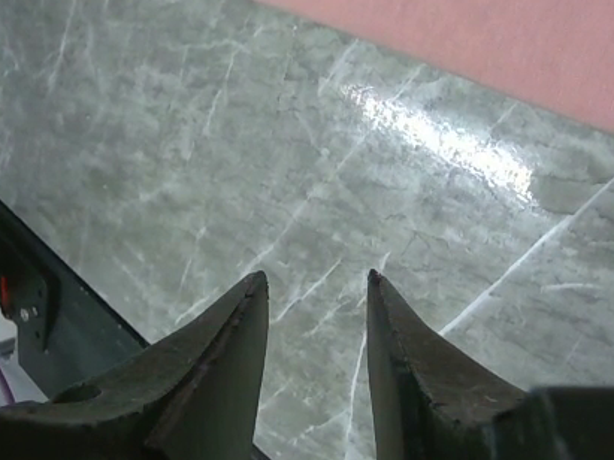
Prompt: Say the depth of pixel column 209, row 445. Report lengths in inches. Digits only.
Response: 3.6

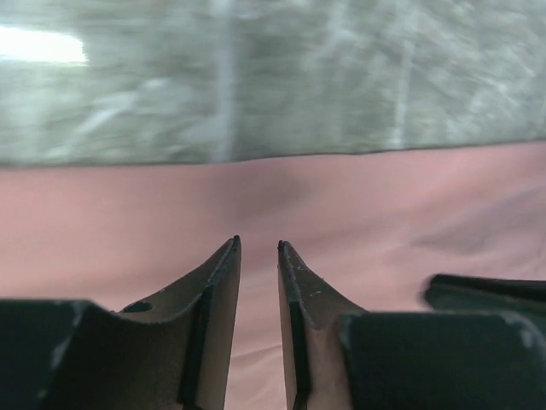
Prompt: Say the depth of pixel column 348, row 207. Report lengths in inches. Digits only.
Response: 8.2

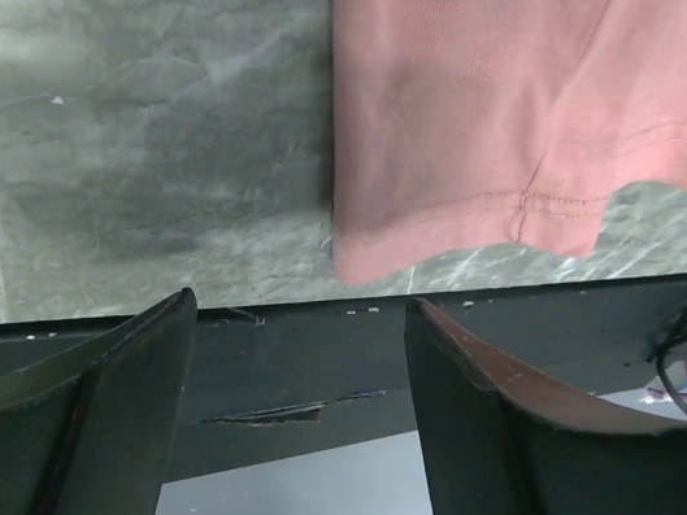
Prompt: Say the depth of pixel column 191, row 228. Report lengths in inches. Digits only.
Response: 6.3

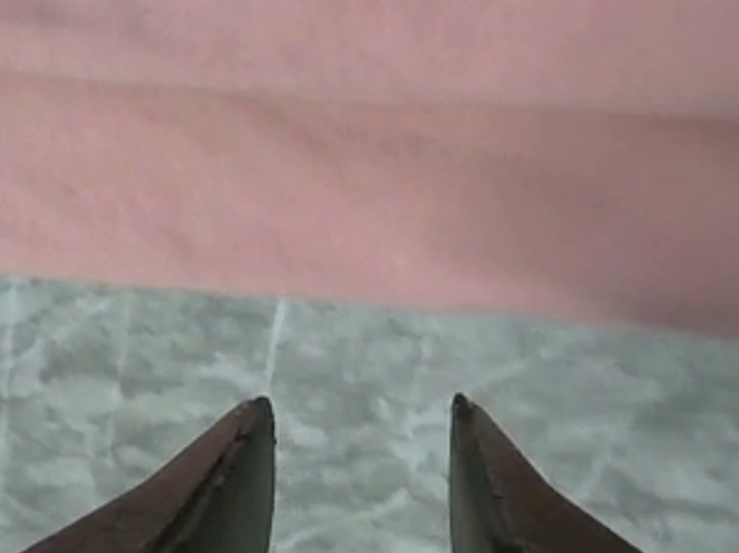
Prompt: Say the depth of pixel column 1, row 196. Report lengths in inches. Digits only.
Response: 9.1

